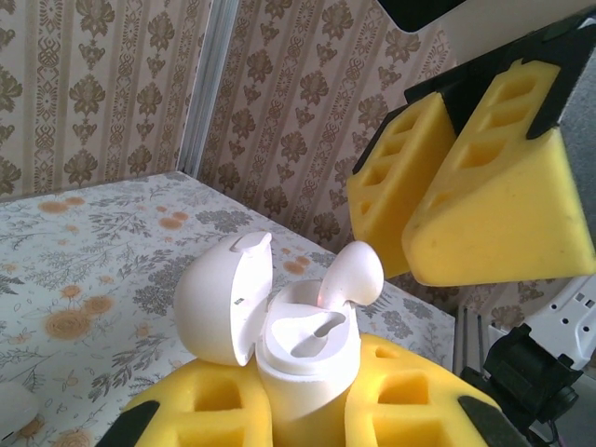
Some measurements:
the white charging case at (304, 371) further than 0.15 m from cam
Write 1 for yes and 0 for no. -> 0
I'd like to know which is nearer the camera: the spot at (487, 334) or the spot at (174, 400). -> spot at (174, 400)
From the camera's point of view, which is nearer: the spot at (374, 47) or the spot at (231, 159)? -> spot at (374, 47)
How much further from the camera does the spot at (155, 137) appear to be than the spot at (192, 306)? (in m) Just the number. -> 0.756
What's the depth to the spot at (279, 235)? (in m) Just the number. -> 0.765
